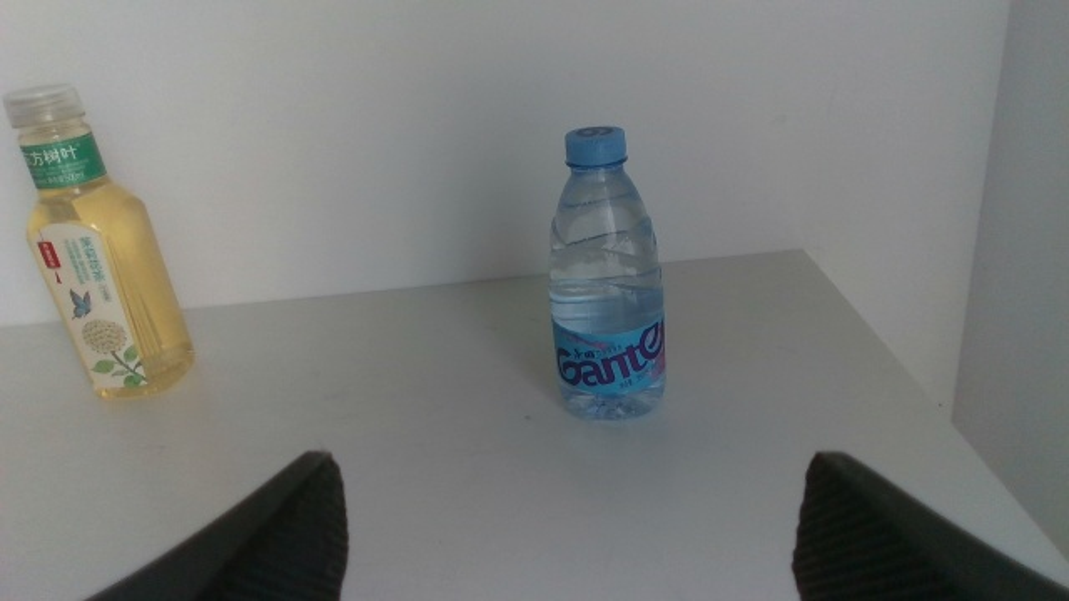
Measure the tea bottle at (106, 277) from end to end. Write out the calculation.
Real size ≈ 20.7 cm
Edges: (31, 89), (153, 392)
Size in the image = √((153 - 31)² + (392 - 89)²) = 327 px
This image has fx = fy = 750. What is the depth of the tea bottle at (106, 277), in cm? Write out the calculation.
Depth = focal length × real size / size in the image = 750 × 20.7 / 327 = 47.5 cm
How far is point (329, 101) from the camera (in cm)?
57.9
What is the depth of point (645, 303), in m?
0.41
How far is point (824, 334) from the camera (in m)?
0.51
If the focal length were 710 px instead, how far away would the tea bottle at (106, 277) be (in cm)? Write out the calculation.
Depth = focal length × real size / size in the image = 710 × 20.7 / 327 = 44.9 cm
